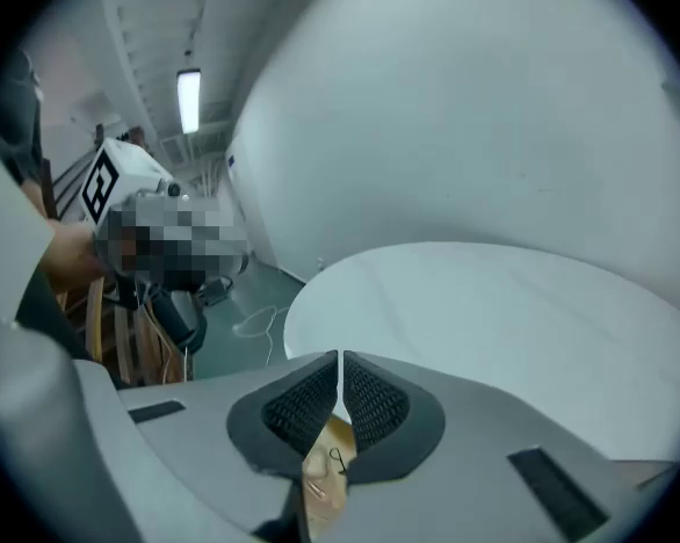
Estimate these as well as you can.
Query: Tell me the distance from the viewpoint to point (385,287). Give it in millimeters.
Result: 401
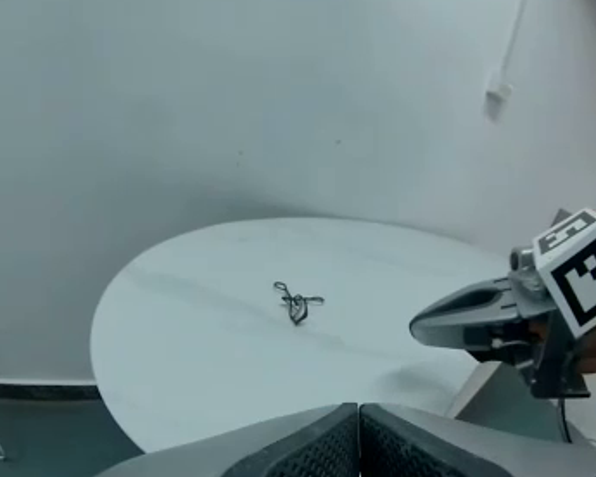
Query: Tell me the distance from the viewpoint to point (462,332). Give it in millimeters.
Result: 185
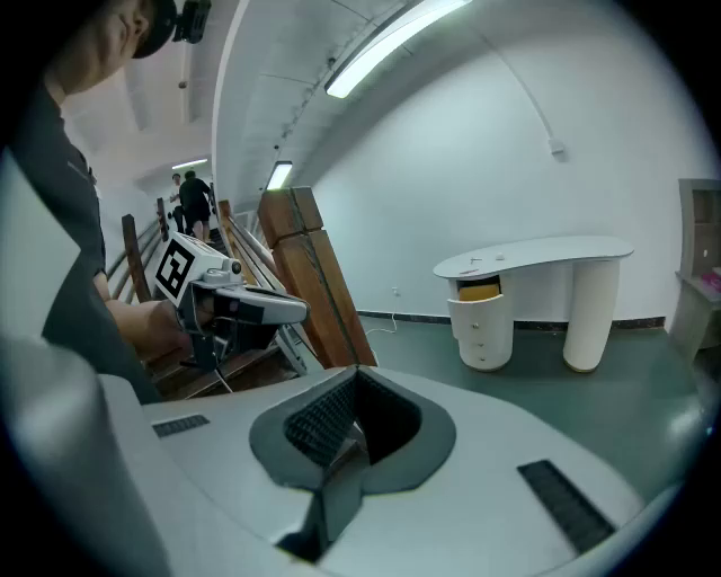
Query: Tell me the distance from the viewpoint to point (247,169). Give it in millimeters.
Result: 1756
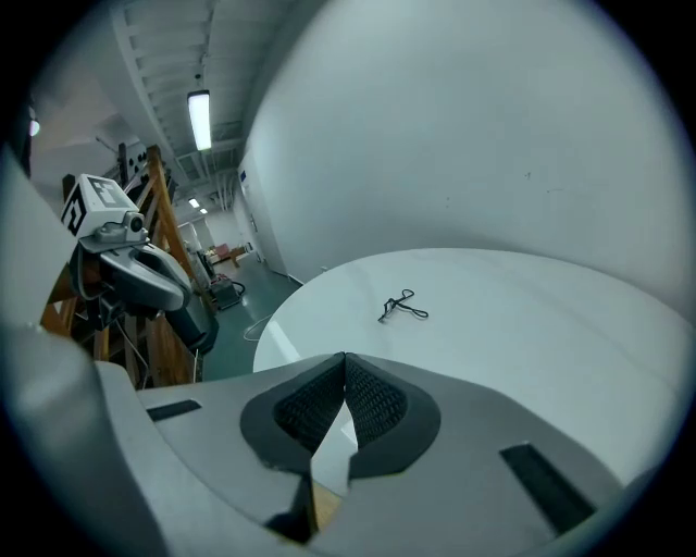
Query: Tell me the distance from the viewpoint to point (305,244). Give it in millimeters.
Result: 1515
